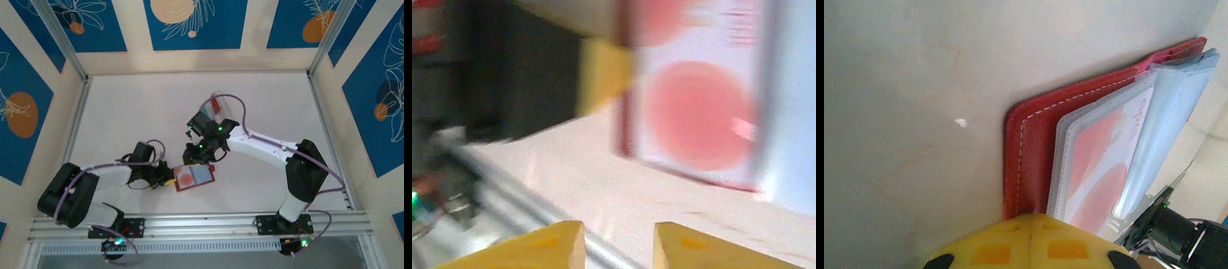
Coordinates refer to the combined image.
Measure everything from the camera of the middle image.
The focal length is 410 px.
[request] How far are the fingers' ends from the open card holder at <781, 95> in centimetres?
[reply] 10.0
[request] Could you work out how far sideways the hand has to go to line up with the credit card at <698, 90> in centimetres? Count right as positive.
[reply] 3.6
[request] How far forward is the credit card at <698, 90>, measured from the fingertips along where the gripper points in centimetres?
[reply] 9.7
